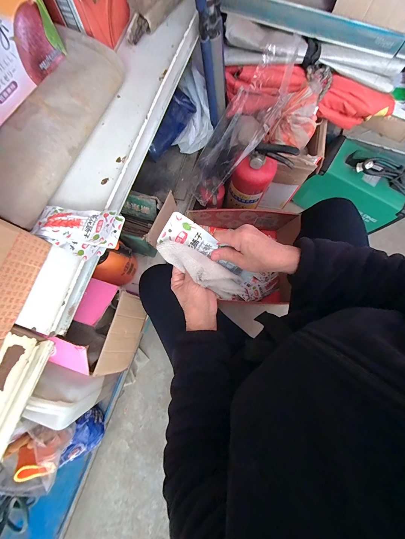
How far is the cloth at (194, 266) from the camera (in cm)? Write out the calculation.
Opposite edges: (159, 244), (241, 294)
Actual size ~ 15.3 cm
Apparent size = sqrt((241 - 159)**2 + (294 - 244)**2) = 96 px
Focal length ~ 230 px
Distance from the camera = focal length * actual size / apparent size = 230 * 15.3 / 96 = 36.7 cm
